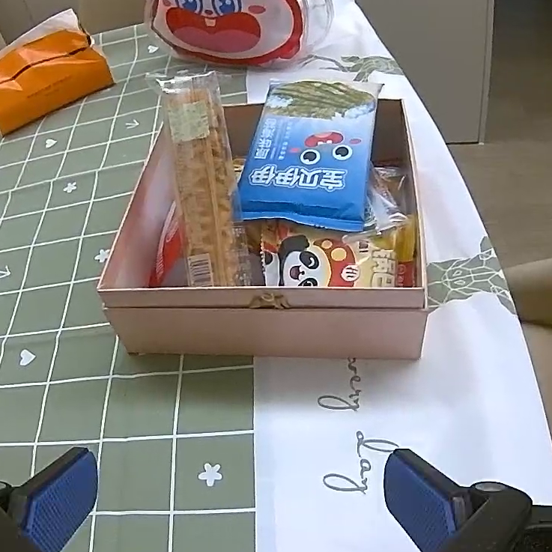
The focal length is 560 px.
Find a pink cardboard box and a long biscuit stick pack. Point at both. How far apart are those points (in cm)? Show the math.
Pink cardboard box: at (270, 329), depth ~ 33.8 cm
Long biscuit stick pack: at (203, 179), depth ~ 34.8 cm
Gap across the image ~ 10.4 cm
Depth gap = 34.8 - 33.8 = 1.0 cm
Straight-line distance = sqrt(gap across the image**2 + depth gap**2) = sqrt(10.4**2 + 1.0**2) = 10.4 cm
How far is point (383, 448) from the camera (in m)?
0.312
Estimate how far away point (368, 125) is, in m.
0.372
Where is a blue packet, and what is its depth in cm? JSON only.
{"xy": [308, 160], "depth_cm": 37.0}
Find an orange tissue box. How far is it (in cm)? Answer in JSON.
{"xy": [42, 78], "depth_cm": 58.4}
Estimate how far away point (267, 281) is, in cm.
35.6
